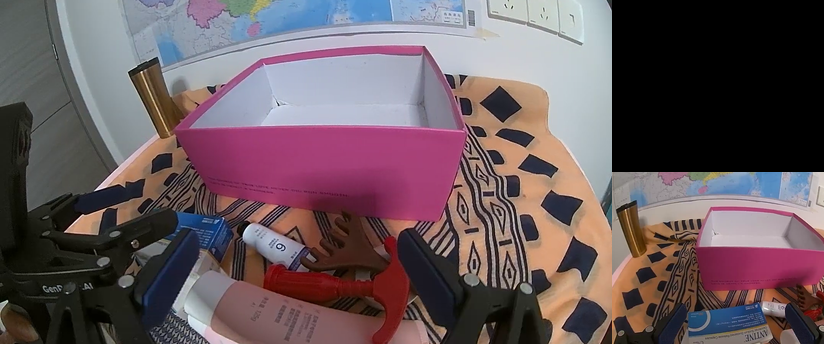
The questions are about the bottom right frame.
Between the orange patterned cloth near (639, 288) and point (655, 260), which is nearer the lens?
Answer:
Looking at point (655, 260) and the orange patterned cloth near (639, 288), the camera sits closer to the orange patterned cloth near (639, 288).
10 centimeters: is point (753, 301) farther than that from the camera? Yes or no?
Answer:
yes
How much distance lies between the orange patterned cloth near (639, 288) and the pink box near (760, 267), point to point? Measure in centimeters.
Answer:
The real-world distance between the orange patterned cloth near (639, 288) and the pink box near (760, 267) is approximately 28.6 centimeters.
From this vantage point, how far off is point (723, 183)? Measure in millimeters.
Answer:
Looking through the camera, point (723, 183) is about 354 millimeters away.
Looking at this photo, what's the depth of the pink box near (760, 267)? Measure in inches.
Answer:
Seen from the camera, the pink box near (760, 267) lies at a depth of 7.5 inches.
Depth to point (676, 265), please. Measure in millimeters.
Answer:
The camera is separated from point (676, 265) by 310 millimeters.
